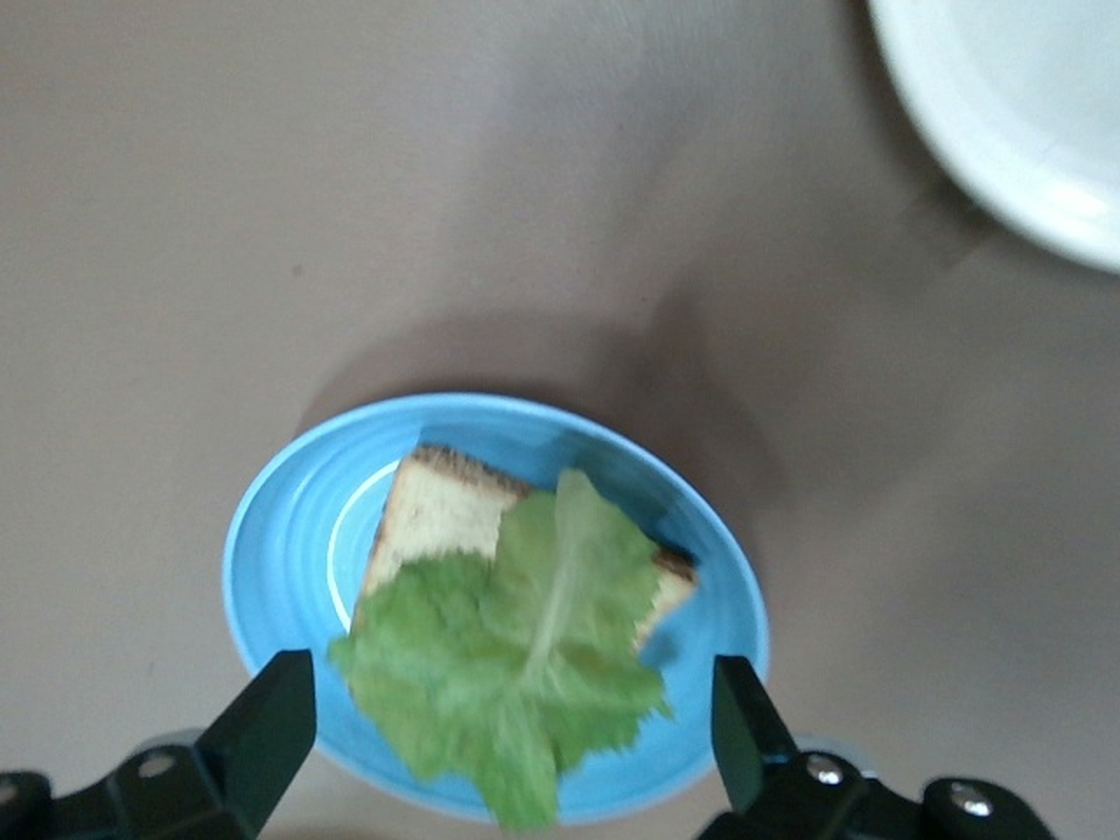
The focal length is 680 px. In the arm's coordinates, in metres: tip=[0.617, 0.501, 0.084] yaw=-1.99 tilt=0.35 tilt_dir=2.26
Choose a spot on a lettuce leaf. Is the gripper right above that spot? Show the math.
Lettuce leaf: pixel (524, 665)
Spot straight below the gripper: (539, 598)
Offset right in the image ≈ -0.003 m
Offset up in the image ≈ -0.017 m
Image right, in the arm's axes = (cos(yaw), sin(yaw)) = (cos(-1.99), sin(-1.99)) = (-0.407, -0.913)
Image up, in the arm's axes = (-sin(yaw), cos(yaw)) = (0.913, -0.407)
Move = offset right · image right + offset up · image up = -0.003 · (-0.407, -0.913) + (-0.017) · (0.913, -0.407) = (-0.014, 0.010) m
Target = tip + move = (0.617, 0.501) + (-0.014, 0.010) = (0.603, 0.511) m
Distance to move = √((-0.014)² + 0.010²) = 0.017 m
Lined up (within 0.02 m)? 0.017 < 0.02, so yes
